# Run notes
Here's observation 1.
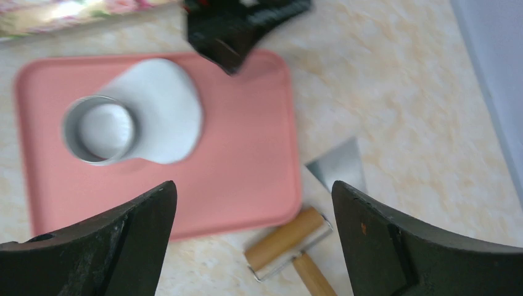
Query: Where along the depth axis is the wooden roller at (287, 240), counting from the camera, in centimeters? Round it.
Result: 32
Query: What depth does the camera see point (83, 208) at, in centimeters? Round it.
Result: 30
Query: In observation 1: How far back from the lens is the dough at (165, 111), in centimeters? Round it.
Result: 31
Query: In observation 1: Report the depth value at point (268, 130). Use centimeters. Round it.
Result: 34
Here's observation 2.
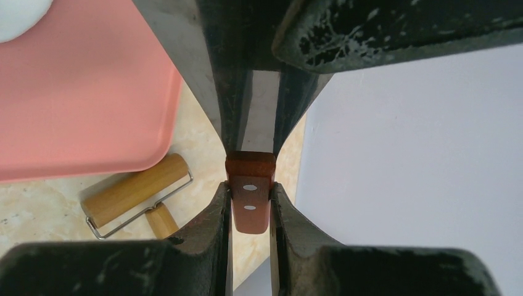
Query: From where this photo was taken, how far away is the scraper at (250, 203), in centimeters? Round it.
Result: 14
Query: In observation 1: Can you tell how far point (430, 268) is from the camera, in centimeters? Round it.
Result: 6
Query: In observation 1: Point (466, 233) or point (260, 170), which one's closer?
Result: point (260, 170)
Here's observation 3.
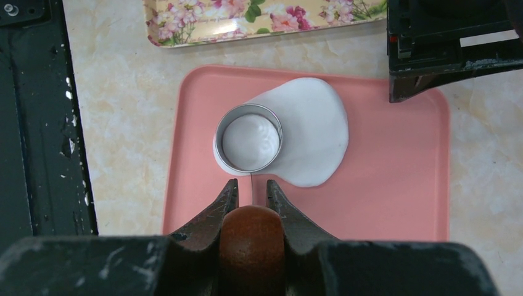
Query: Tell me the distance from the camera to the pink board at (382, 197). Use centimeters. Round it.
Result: 30
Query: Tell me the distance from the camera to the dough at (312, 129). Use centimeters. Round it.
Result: 30
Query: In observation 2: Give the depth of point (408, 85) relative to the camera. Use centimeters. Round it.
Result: 46
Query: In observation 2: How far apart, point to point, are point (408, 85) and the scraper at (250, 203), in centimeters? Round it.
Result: 43
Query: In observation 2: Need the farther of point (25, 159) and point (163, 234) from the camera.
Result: point (163, 234)
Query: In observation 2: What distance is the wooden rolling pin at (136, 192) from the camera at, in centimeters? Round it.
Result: 27
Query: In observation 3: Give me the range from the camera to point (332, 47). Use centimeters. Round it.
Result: 32
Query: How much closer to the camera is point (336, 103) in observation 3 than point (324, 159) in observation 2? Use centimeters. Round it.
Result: 32
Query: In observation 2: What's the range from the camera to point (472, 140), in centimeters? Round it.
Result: 42
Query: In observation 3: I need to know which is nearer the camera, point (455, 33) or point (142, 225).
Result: point (455, 33)
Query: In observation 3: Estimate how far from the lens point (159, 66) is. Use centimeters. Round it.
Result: 32
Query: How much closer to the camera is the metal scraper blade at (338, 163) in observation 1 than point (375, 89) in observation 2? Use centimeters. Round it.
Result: 12
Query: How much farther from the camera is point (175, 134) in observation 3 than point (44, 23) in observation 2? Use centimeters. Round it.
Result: 11
